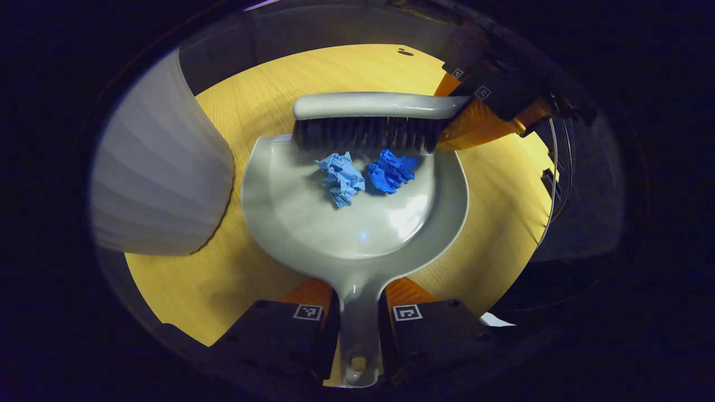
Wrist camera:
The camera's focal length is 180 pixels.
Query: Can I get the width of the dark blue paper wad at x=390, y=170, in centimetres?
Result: 3.9 cm.
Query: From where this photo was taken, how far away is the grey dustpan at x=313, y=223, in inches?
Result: 5.8 in.
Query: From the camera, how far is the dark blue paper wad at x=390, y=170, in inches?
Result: 5.5 in.
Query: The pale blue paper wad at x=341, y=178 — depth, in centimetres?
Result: 13.3 cm.
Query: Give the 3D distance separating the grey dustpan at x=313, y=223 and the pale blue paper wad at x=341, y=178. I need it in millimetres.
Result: 49 mm.
